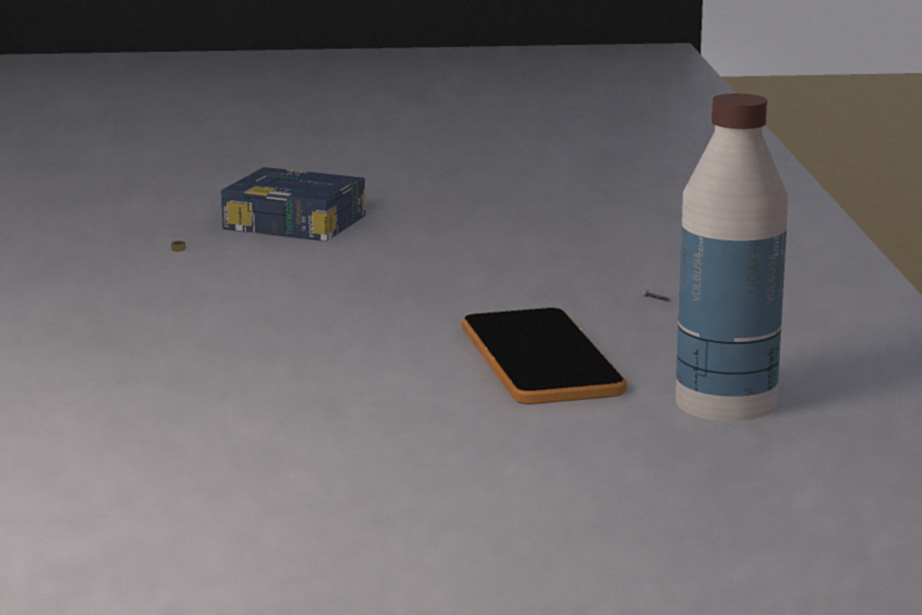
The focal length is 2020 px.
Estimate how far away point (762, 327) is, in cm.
112.6
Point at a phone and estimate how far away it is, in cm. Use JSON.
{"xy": [543, 356], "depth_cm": 121.7}
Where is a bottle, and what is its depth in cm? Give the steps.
Location: (732, 270)
Edges: (725, 420), (740, 93)
Apparent size = sqrt((740 - 725)**2 + (420 - 93)**2) = 327 px
Real size ~ 18.4 cm
Distance = focal length * real size / apparent size = 2020 * 18.4 / 327 = 113.7 cm
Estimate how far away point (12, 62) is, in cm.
204.3
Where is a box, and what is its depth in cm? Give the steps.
Location: (293, 204)
Edges: (221, 196), (364, 211)
Apparent size = sqrt((364 - 221)**2 + (211 - 196)**2) = 144 px
Real size ~ 10.8 cm
Distance = focal length * real size / apparent size = 2020 * 10.8 / 144 = 151.5 cm
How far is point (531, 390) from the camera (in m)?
1.163
